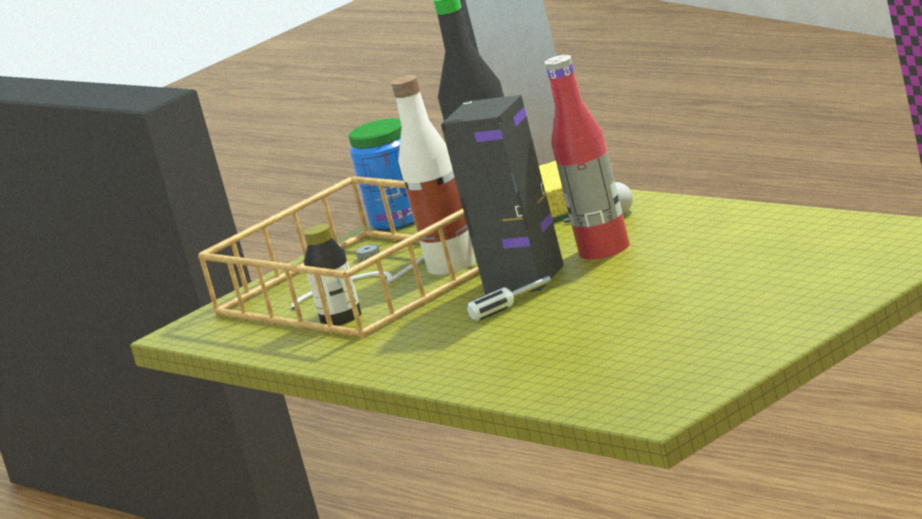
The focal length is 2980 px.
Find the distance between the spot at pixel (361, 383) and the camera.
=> I'd estimate 3.20 metres.
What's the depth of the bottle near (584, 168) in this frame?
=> It's about 3.35 metres away.
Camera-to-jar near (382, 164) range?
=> It's 3.65 metres away.
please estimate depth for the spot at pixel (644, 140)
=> Roughly 7.04 metres.
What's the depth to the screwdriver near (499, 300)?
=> Maybe 3.29 metres.
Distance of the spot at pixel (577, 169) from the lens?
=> About 3.36 metres.
